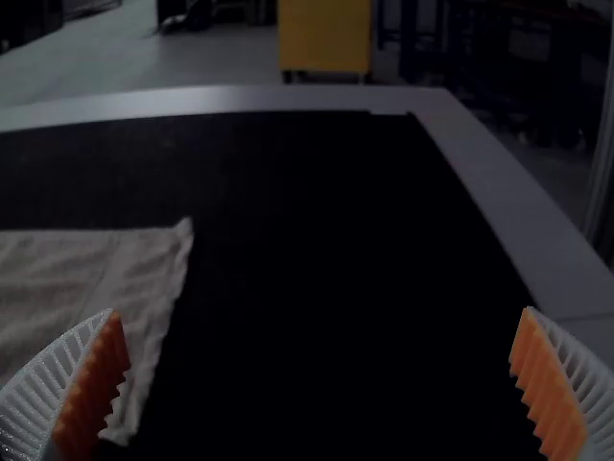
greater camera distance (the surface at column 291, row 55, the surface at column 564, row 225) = The surface at column 291, row 55
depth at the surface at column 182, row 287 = 44.6 cm
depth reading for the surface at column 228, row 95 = 101.6 cm
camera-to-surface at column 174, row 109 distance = 93.7 cm
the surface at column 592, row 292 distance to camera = 44.3 cm
